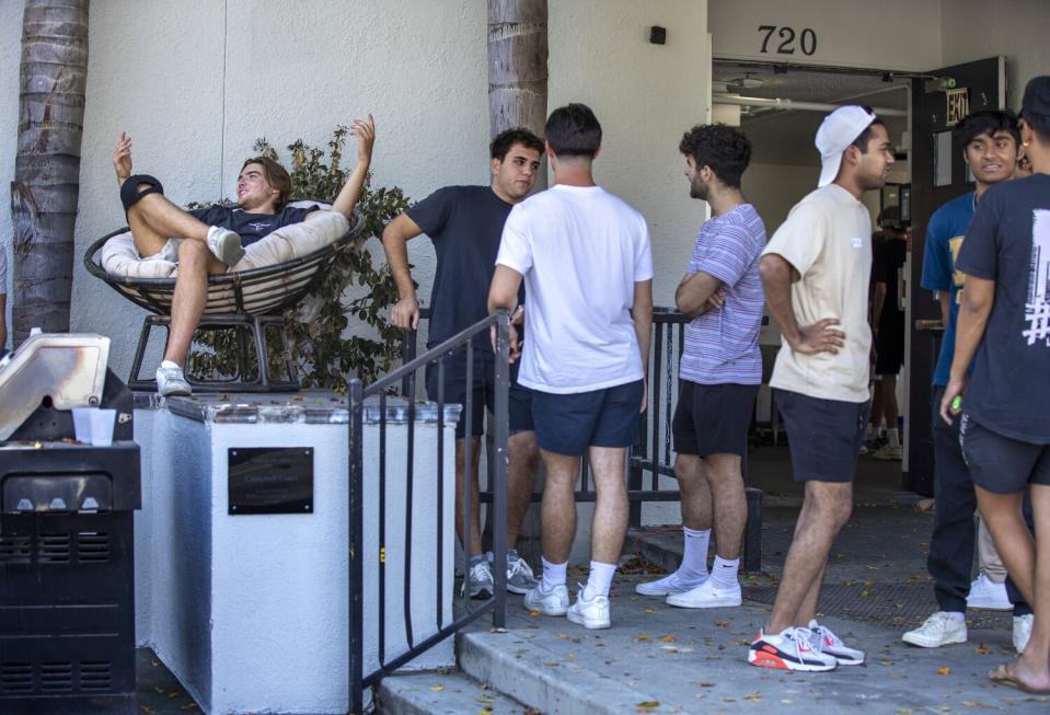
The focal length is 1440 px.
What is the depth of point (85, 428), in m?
4.602
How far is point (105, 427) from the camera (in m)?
4.590
